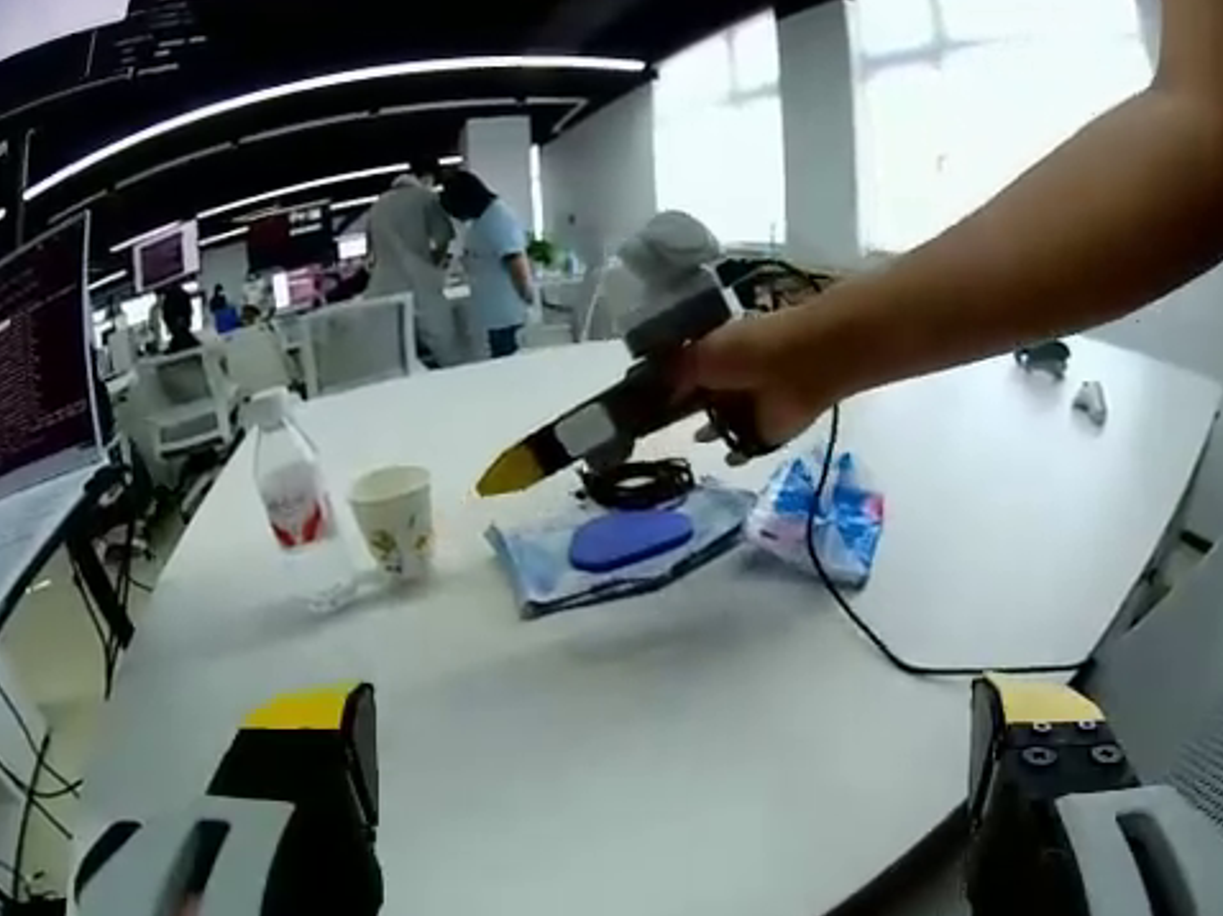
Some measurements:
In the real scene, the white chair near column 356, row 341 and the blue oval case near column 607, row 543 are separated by 68.8 inches, point to point.
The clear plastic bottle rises 6.4 inches from the table.
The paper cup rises 3.2 inches from the table.
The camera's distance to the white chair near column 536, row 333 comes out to 132.0 inches.
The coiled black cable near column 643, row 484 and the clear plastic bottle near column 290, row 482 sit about 12.5 inches from each other.
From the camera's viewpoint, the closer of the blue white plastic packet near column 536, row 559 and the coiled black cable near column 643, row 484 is the blue white plastic packet.
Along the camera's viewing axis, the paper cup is 14.6 inches out.
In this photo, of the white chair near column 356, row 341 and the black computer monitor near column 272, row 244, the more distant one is the black computer monitor.
